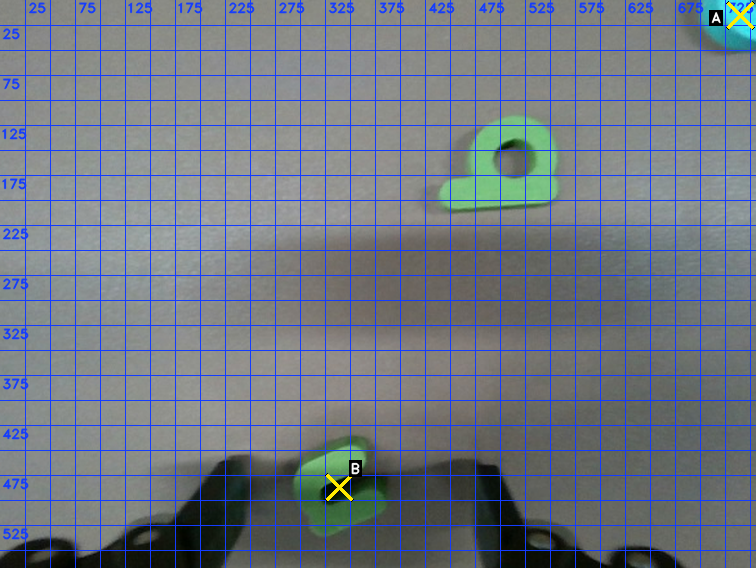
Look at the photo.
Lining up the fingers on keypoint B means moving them 0.005 m to the left and 0.009 m up.
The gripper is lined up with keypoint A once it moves 0.104 m to the right and 0.143 m up.
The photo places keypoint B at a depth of 0.152 m.
